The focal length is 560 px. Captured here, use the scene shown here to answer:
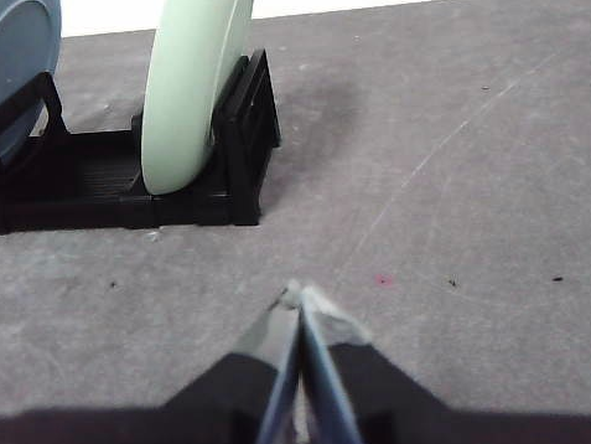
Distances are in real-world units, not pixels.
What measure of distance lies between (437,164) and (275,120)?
136 mm

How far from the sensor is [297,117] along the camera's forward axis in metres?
0.489

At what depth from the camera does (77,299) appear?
33.2 centimetres

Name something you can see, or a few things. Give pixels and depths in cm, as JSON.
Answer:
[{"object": "rack", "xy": [244, 173], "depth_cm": 35.1}]

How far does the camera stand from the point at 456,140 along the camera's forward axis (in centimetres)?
41.9

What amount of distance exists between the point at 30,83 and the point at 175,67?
0.204 metres

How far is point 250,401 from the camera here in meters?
0.081

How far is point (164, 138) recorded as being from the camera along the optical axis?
11.75 inches

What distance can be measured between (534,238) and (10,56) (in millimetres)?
356

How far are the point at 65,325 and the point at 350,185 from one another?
0.200 m

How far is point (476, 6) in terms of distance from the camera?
26.17 inches

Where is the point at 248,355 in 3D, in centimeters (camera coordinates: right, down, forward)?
(-0.8, 2.2, 9.5)

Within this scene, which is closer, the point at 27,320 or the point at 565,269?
the point at 565,269

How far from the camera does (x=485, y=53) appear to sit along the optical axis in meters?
0.547

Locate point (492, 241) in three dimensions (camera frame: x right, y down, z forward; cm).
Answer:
(11.4, 1.1, 32.3)

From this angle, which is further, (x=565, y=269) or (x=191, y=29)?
(x=565, y=269)

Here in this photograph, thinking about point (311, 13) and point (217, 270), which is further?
point (311, 13)

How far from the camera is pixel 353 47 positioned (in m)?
0.608
